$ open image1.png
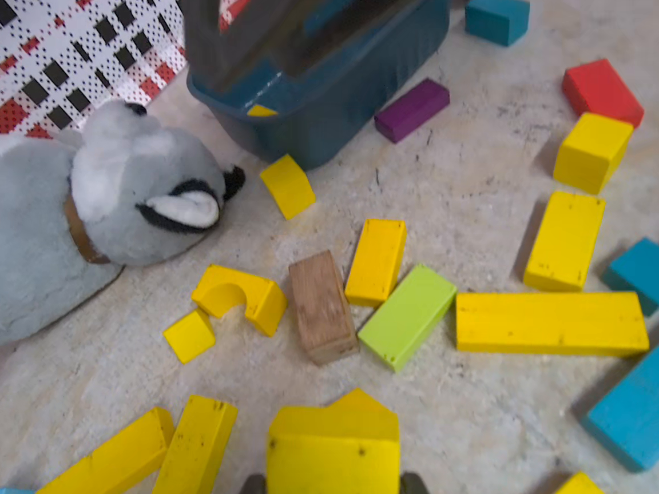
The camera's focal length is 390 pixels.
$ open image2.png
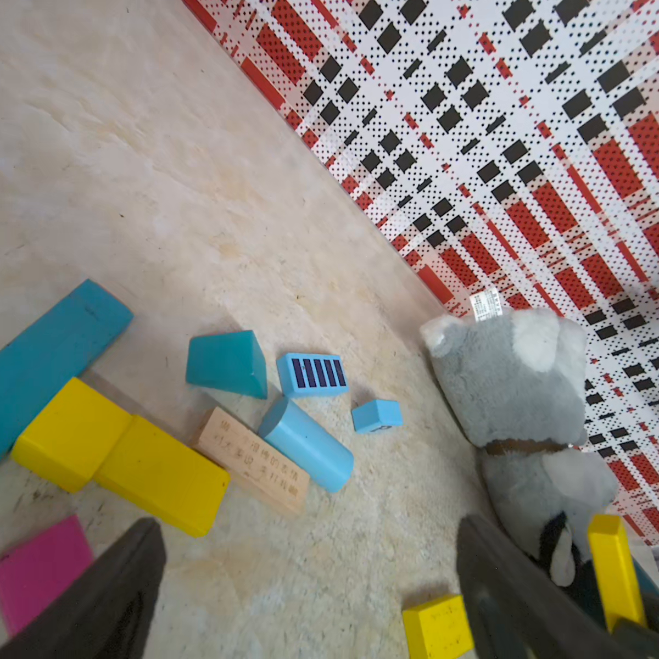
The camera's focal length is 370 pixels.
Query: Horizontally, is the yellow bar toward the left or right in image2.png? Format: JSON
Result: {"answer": "right"}
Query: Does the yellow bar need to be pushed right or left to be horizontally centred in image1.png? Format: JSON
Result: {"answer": "left"}
